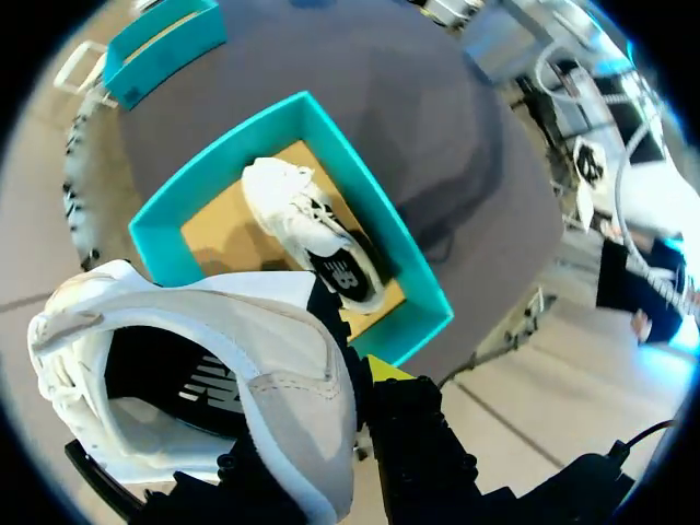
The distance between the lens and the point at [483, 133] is 445 mm.
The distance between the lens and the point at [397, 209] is 417 mm.
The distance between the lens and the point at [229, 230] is 356 mm.
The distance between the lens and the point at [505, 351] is 1446 mm.
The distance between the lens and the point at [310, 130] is 307 mm.
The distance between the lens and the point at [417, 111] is 408 mm.
